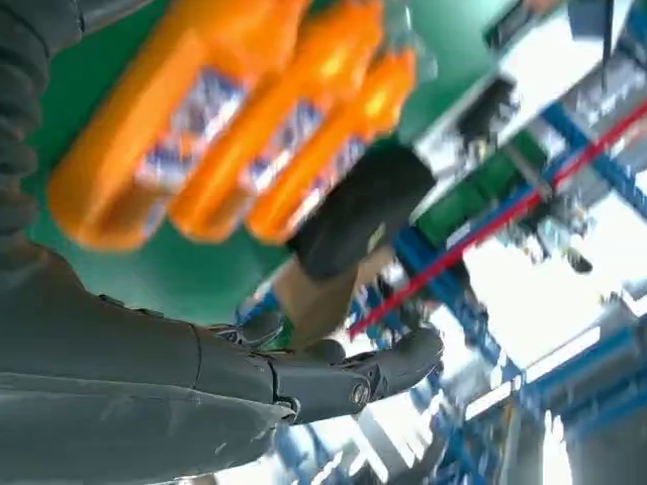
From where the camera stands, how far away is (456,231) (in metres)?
2.47

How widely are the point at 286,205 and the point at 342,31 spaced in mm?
227

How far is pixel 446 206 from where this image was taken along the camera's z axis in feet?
7.93

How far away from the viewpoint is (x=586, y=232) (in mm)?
3470

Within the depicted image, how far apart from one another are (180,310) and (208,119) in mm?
554

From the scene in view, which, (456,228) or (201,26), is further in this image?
(456,228)

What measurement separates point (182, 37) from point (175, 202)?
0.19 m

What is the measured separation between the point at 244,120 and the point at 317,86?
0.235 ft

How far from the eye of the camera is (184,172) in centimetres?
34.8

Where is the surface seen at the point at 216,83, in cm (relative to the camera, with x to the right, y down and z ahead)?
(-7.3, -10.9, 30.1)

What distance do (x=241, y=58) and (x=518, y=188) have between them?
2.30 metres

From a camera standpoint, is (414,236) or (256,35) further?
(414,236)

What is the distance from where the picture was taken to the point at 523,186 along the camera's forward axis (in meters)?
2.29

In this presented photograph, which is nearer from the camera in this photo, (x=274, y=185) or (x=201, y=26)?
(x=201, y=26)

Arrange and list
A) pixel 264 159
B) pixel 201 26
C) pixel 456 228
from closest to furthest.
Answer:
pixel 201 26 → pixel 264 159 → pixel 456 228

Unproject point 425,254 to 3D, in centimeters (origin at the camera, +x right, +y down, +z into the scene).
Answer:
(60.8, 7.0, 259.9)

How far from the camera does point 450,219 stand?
2.45 meters

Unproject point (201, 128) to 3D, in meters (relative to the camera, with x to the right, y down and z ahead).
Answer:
(-0.089, -0.083, 0.322)

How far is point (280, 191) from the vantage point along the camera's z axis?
525 mm

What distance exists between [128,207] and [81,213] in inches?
1.33

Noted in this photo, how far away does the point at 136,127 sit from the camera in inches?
11.96

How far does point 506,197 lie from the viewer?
2.34m

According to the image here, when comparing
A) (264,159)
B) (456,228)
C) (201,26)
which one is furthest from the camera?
(456,228)
